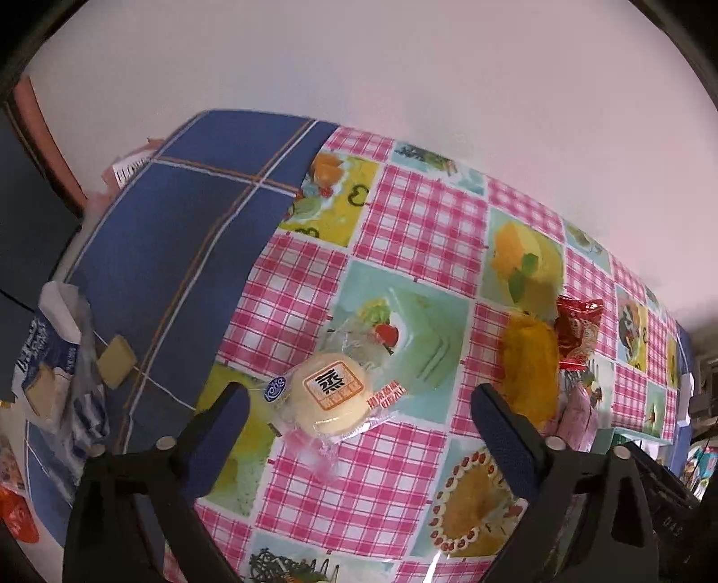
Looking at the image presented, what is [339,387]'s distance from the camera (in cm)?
16.0

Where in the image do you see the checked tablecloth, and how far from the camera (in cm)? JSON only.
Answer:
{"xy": [422, 215], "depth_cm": 26.2}

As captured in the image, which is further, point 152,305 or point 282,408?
point 152,305

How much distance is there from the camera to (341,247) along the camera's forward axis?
24.5 centimetres

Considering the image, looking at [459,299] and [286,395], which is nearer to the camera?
[286,395]

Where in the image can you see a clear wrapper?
(330, 396)

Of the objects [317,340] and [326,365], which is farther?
[317,340]

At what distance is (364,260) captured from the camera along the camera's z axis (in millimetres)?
243

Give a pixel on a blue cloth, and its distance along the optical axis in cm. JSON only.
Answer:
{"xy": [179, 224], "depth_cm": 23.6}

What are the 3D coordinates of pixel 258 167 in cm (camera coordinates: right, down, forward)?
(-11.3, -15.9, 27.1)

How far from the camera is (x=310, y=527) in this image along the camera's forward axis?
6.32 inches

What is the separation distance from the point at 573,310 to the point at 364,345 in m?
0.198

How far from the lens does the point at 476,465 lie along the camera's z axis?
0.191 meters

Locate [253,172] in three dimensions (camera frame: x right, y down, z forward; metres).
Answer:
(-0.117, -0.151, 0.268)

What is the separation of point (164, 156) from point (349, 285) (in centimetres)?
32.9

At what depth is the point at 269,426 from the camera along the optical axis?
0.182 m

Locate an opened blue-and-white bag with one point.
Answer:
(49,358)

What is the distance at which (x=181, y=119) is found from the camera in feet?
1.082

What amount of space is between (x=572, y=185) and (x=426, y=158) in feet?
0.653

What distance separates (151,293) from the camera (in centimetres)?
20.8

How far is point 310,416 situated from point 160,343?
0.505ft
